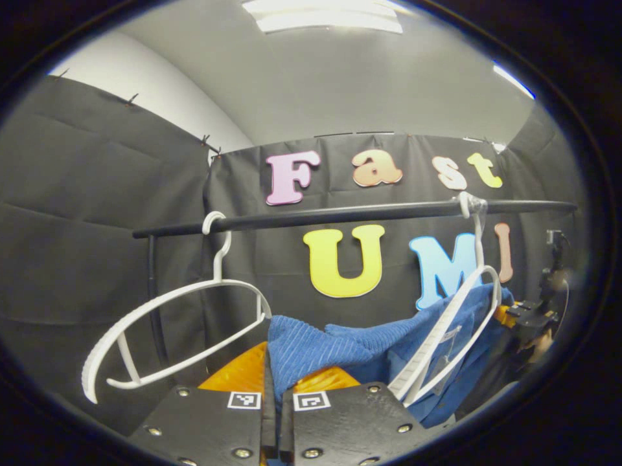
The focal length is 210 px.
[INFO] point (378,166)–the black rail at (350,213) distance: 87 cm
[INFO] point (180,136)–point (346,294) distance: 125 cm
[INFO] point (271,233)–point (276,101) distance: 195 cm
